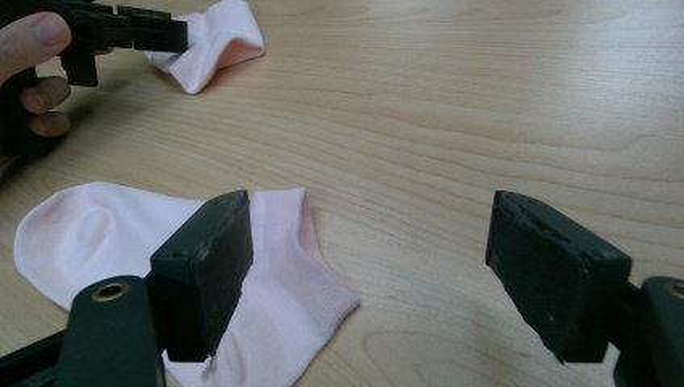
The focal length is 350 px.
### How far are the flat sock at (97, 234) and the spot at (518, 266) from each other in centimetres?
~20.9 cm

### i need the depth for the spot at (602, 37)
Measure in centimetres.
Estimated at 19.3 cm.

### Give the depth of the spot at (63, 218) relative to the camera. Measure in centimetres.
20.4 cm, roughly.

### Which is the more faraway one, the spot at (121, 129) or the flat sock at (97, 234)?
It would be the spot at (121, 129).

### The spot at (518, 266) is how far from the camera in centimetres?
I'd estimate 8.2 cm.

